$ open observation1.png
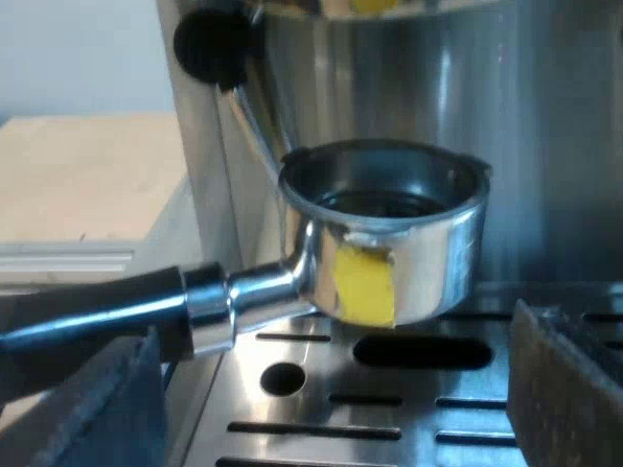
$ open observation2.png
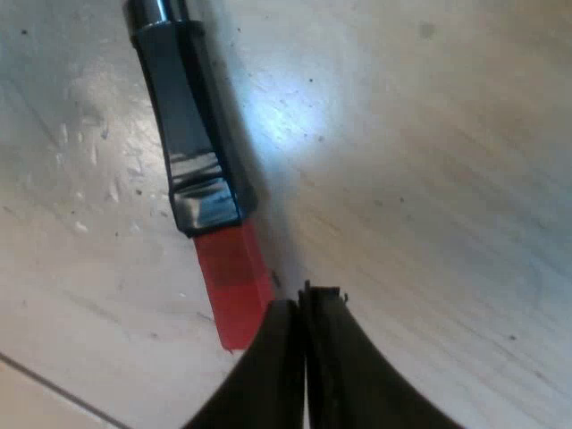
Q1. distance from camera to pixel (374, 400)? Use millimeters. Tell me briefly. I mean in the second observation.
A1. It's roughly 72 mm from the lens.

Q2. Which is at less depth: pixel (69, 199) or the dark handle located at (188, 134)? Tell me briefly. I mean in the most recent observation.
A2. Going with the dark handle located at (188, 134).

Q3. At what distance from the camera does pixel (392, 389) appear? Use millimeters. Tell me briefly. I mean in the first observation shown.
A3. Depth: 250 mm.

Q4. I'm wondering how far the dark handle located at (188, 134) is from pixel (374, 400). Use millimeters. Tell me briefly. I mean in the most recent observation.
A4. Straight line: 136 mm.

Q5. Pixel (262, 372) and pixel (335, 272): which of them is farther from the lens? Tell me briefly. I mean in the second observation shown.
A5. Pixel (335, 272) is further away.

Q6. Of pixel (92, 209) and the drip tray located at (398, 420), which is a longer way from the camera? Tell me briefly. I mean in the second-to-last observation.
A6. Farther: pixel (92, 209)

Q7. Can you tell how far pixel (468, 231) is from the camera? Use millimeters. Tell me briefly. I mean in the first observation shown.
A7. 198 mm or so.

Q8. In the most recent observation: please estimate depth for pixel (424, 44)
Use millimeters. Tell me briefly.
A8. About 197 mm.

